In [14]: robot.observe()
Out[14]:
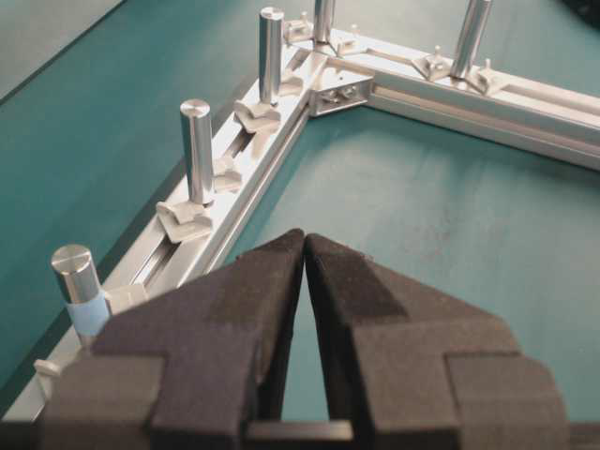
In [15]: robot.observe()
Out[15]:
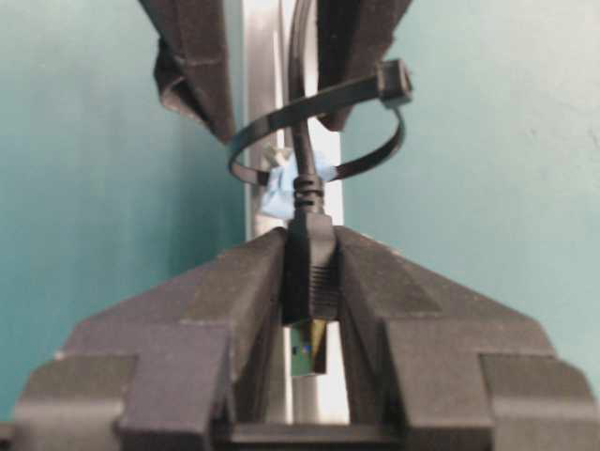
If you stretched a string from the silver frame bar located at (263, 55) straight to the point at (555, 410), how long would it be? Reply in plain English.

roughly 15.7 cm

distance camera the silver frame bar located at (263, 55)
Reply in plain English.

I'd say 19.7 cm.

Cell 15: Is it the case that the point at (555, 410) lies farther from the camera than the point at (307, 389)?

no

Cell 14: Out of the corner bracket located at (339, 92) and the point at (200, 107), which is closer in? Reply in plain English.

Pretty sure it's the point at (200, 107).

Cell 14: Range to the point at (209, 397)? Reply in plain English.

Looks like 7.1 cm.

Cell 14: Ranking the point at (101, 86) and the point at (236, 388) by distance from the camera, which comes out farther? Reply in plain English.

My answer is the point at (101, 86).

